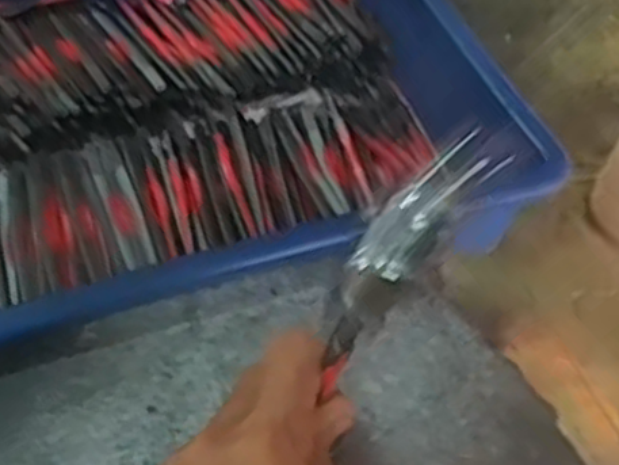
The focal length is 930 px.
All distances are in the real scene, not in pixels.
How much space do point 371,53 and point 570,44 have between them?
0.145 metres

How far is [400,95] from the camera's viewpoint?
561mm

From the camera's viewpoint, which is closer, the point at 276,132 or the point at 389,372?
the point at 389,372

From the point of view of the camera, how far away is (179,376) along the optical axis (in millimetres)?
386

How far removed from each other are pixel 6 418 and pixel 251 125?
0.740 feet

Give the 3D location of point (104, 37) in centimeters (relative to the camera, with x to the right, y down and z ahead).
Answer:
(-12.3, -11.7, 55.3)

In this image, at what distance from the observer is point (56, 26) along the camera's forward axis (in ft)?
1.803

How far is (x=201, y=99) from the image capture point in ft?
1.787

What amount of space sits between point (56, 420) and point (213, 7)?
323 millimetres

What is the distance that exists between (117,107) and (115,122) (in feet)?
0.040

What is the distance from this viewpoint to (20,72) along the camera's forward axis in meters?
0.515

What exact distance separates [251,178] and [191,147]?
38mm

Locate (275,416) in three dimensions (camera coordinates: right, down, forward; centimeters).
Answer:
(-1.0, 5.6, 27.8)

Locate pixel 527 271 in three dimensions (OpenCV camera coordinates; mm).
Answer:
(113, 21, 505)

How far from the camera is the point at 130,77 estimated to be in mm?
533

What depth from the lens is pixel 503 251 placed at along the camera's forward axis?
1.672 ft

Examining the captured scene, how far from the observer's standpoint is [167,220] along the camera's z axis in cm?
47.1

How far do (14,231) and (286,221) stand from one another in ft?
0.458

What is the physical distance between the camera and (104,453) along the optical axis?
360mm
